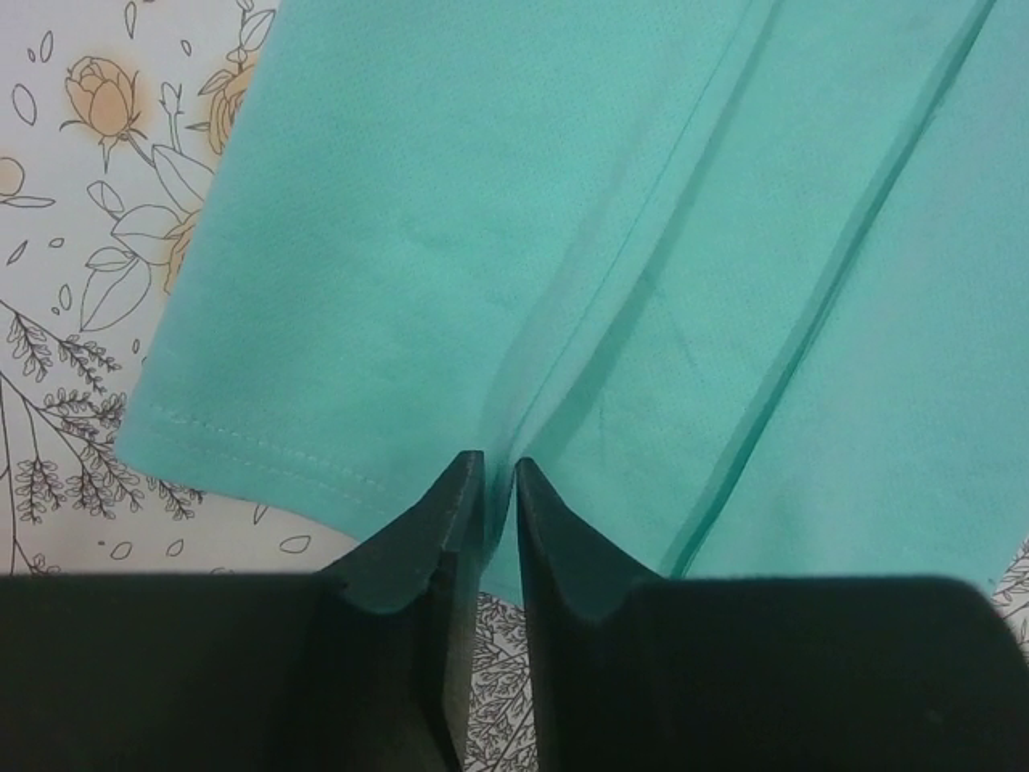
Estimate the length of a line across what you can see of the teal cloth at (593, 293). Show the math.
Physical size ≈ 22.5 cm
Edge pixels: (174, 293), (1018, 293)
Apparent size = 1018 - 174 = 844 px
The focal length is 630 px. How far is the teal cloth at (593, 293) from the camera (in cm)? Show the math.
Depth = focal length · physical size / apparent size = 630 · 22.5 / 844 = 16.8 cm
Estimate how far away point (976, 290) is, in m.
0.17
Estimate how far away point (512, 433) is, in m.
0.17
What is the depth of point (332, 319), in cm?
16.5
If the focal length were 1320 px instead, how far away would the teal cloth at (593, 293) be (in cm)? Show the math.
Depth = focal length · physical size / apparent size = 1320 · 22.5 / 844 = 35.2 cm
